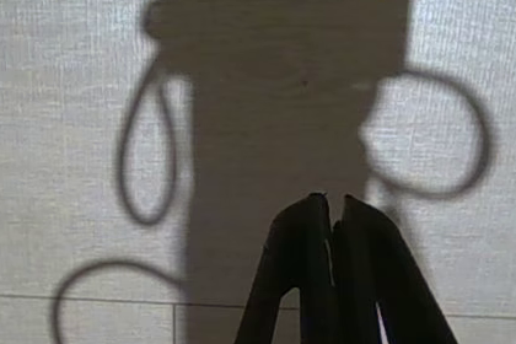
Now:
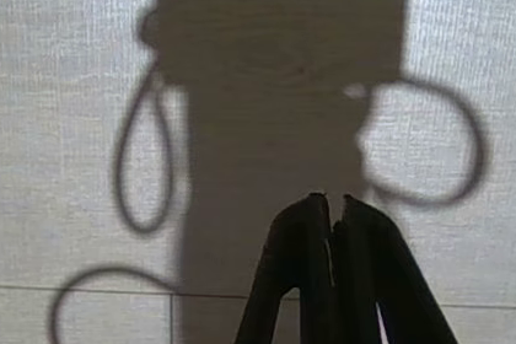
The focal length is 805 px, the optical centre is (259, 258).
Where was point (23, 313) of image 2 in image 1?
[27, 322]
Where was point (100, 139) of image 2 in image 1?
[103, 150]
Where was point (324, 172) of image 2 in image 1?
[326, 183]
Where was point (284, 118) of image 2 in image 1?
[287, 129]
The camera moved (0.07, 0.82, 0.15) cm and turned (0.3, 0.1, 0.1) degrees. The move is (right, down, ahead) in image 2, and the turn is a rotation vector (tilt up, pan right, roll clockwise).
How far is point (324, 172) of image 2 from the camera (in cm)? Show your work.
Match in image 1: (326, 183)
Lens distortion: small
With the camera's turn undone = (326, 183) rotated by (-0.3, -0.1, -0.1) degrees = (324, 187)
Parallax in y = 187 - 172 = 15 px
Pixels from centre = 187 - 258 = -71 px
Depth = (focal length * move down - pixels from centre * move ahead) / parallax = (805 * 0.82 - (-71) * 0.15) / 15 = (660.1 - (-10.65)) / 15 = 670.75 / 15 = 44.7 cm
